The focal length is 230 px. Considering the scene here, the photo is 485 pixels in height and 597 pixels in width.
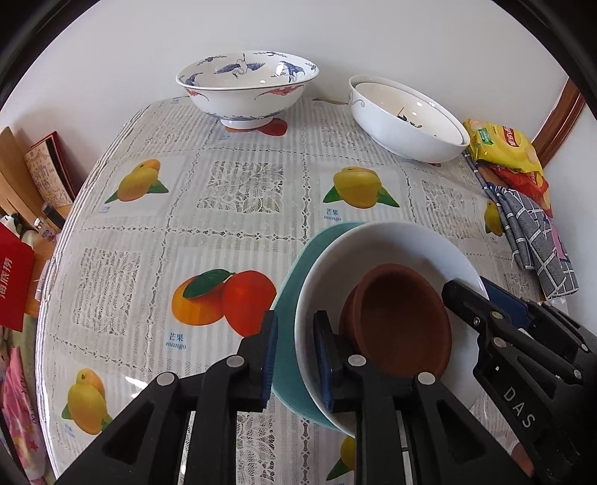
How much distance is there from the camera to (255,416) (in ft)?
0.433

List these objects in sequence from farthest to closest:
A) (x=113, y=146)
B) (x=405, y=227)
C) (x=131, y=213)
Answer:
1. (x=113, y=146)
2. (x=131, y=213)
3. (x=405, y=227)

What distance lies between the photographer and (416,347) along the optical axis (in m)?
0.108

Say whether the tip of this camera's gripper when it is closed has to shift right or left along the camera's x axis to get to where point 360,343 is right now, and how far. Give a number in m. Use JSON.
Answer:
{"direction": "right", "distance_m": 0.028}

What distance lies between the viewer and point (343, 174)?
0.229 m

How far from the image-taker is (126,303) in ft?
0.498

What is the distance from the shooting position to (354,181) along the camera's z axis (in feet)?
0.742

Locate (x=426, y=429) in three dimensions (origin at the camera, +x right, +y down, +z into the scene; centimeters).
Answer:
(3.8, 4.9, 4.4)

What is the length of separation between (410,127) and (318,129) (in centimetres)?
12.6

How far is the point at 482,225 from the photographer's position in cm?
24.3

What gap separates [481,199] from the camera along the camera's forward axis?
26.5 centimetres

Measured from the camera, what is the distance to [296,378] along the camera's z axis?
0.114 m

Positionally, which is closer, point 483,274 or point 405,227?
point 405,227

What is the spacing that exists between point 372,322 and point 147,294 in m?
0.168

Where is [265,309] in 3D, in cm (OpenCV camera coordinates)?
(-2.2, 3.7, 16.8)

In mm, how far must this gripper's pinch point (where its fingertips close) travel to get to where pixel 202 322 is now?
75

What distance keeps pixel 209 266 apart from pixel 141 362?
3.84 inches

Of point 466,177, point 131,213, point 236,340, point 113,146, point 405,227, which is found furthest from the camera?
point 466,177

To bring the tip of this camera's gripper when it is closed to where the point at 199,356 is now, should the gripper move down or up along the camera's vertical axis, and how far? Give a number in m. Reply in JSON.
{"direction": "down", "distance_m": 0.035}

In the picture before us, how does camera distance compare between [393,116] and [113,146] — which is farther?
[113,146]

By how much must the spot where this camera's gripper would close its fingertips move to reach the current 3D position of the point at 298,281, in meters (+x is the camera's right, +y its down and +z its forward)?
(0.002, -0.021, 0.014)

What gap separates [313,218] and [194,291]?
4.70 inches

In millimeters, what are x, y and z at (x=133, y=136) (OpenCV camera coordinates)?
(-243, -185, 244)

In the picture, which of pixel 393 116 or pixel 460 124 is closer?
pixel 393 116

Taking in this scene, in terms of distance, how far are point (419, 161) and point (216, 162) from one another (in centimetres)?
27.1

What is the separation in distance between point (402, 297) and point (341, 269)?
0.132ft

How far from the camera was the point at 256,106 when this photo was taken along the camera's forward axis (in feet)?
0.668
